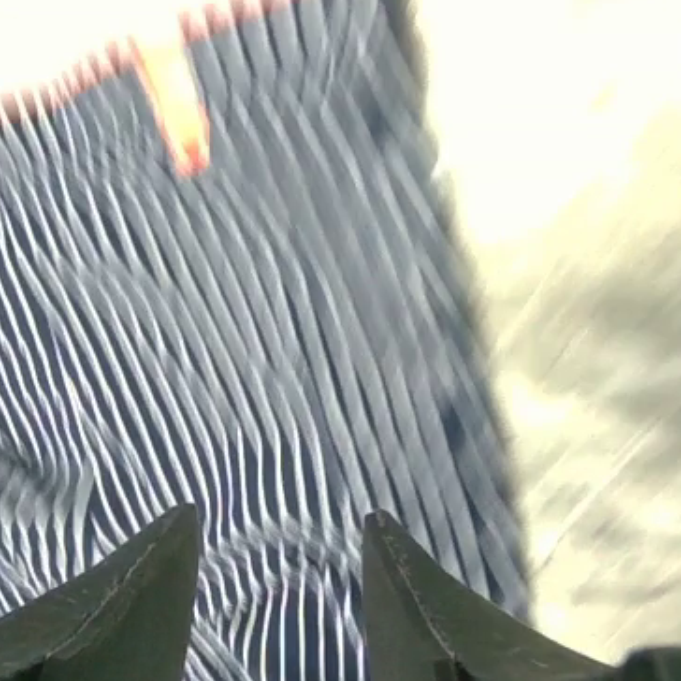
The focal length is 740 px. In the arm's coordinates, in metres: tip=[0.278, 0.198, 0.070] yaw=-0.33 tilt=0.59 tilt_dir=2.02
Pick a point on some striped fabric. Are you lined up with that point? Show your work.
Striped fabric: pixel (2, 343)
Spot straight below the gripper: (382, 409)
Gap right in the image ≈ -0.134 m
Gap up in the image ≈ 0.000 m
Image right, in the arm's axes = (cos(yaw), sin(yaw)) = (cos(-0.33), sin(-0.33)) = (0.946, -0.324)
Image up, in the arm's axes = (-sin(yaw), cos(yaw)) = (0.324, 0.946)
Move = gap right × image right + gap up × image up = -0.134 × (0.946, -0.324) + 0.000 × (0.324, 0.946) = (-0.127, 0.043) m
Goal = tip + move = (0.278, 0.198) + (-0.127, 0.043) = (0.151, 0.241) m
Distance to move = √((-0.127)² + 0.043²) = 0.134 m
Lined up (within 0.02 m)? 0.134 ≥ 0.02, so no
